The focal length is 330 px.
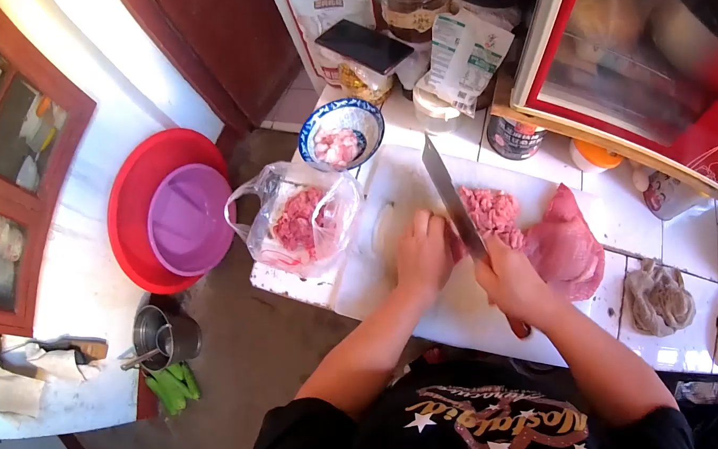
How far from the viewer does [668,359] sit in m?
0.352

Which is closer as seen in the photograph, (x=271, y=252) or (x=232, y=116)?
(x=271, y=252)

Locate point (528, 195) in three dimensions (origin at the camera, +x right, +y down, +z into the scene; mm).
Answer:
(272, -50, 478)

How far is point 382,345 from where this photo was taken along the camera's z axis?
38.8 centimetres

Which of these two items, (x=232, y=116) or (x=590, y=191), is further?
(x=232, y=116)

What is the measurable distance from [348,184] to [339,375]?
0.274 m

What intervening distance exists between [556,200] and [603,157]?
133 mm

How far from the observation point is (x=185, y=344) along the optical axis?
1.478 metres

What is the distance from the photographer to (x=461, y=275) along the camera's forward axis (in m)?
0.472

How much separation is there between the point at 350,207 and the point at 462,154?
8.46 inches

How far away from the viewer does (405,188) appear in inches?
20.78

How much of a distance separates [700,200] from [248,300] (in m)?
1.573

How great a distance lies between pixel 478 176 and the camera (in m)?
0.517

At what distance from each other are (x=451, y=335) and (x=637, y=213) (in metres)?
0.429

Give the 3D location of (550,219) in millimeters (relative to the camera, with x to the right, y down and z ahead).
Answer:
(300, -11, 451)

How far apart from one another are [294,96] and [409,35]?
1599mm

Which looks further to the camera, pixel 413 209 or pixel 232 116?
pixel 232 116

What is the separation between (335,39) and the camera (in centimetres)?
55.1

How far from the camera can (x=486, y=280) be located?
0.353m

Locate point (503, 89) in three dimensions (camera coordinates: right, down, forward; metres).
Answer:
(0.195, -0.195, 0.399)

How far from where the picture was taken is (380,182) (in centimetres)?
54.1
